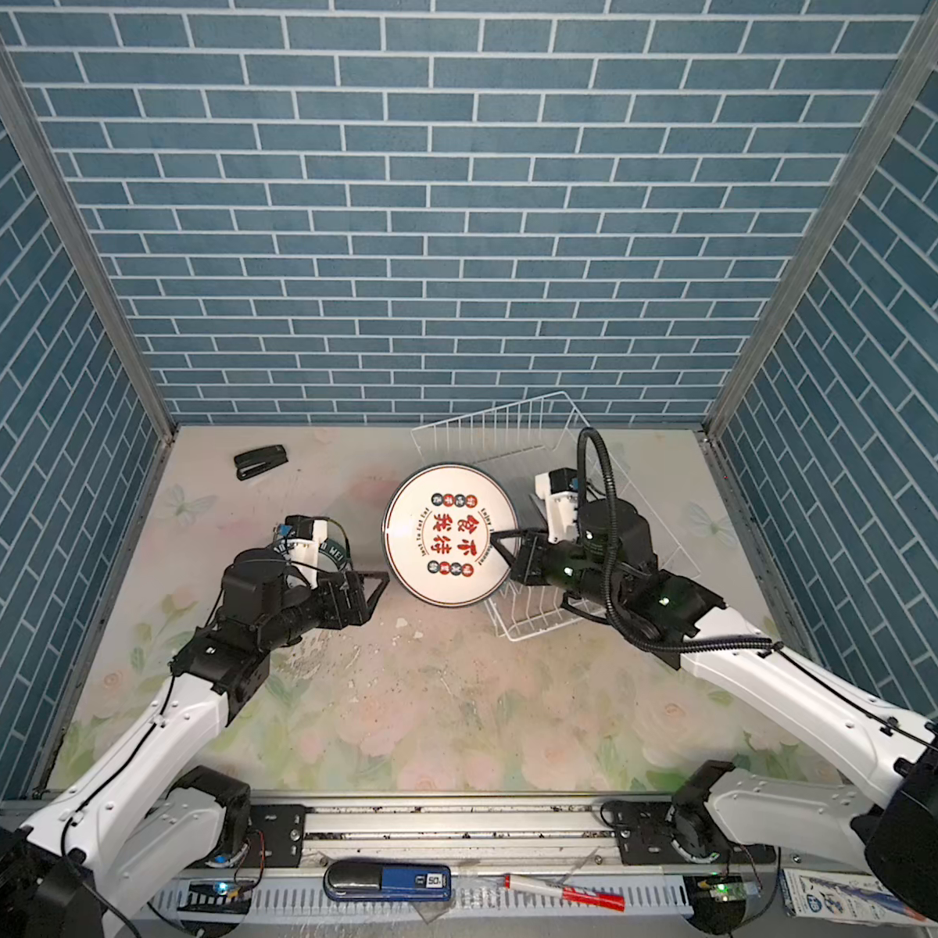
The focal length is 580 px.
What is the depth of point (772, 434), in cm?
108.2
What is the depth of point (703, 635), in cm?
54.0
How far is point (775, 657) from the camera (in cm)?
50.4
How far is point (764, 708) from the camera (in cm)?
50.6
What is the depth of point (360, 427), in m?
1.27
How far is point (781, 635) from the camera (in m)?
0.95
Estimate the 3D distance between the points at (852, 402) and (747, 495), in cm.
33.2
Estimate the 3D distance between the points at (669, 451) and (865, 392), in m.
0.39
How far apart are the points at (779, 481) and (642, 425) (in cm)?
30.4
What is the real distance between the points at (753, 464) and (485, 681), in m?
0.70
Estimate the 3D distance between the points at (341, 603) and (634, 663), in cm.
49.9
